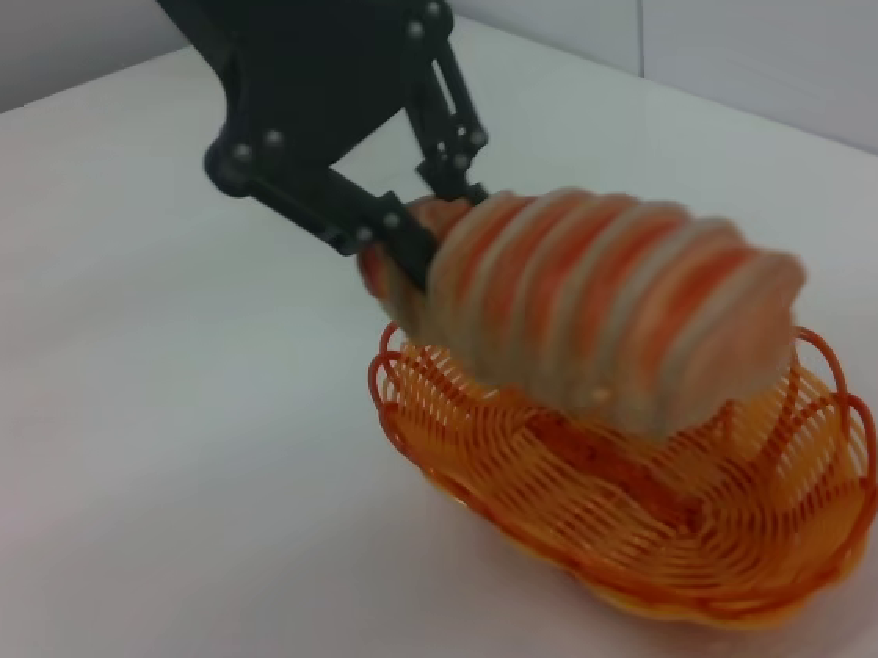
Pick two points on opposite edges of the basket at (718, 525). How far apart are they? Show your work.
True size ~ 13.9 cm
Edges: (426, 476), (877, 479)
Size in the image = sqrt((877 - 426)**2 + (479 - 476)**2) = 451 px
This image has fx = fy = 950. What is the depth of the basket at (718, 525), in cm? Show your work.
Distance from the camera = focal length * true size / size in the image = 950 * 13.9 / 451 = 29.3 cm
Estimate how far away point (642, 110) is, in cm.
62.8
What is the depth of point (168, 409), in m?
0.449
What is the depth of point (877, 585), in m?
0.309
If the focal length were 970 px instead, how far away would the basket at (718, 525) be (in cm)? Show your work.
Distance from the camera = focal length * true size / size in the image = 970 * 13.9 / 451 = 29.9 cm
